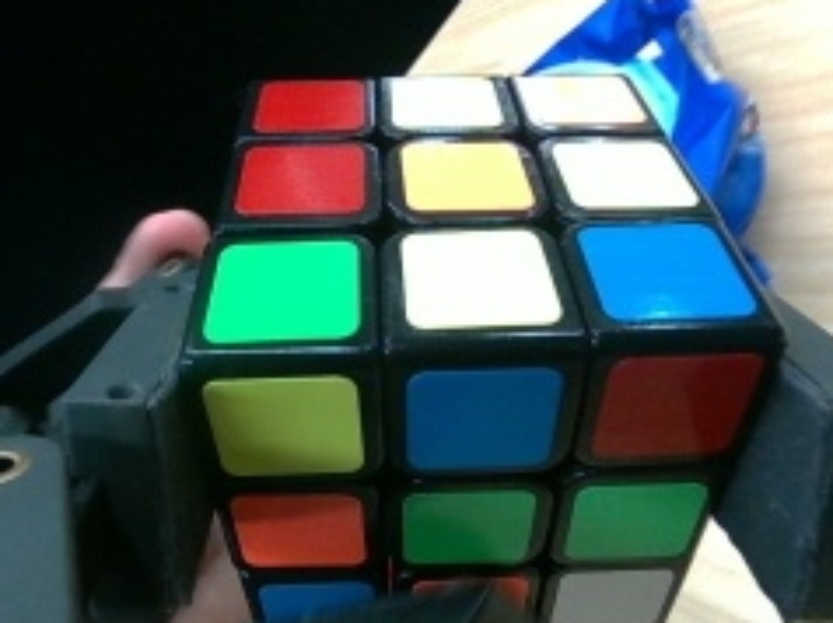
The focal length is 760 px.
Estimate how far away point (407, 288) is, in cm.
7.5
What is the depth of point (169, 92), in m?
1.12
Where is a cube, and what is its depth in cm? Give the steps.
Location: (474, 274)
Edges: (183, 351), (778, 351)
Span in pixels = 778 - 183 = 595 px
Actual span ~ 5.6 cm
Depth = focal length * actual span / span in pixels = 760 * 5.6 / 595 = 7.2 cm
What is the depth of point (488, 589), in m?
0.09
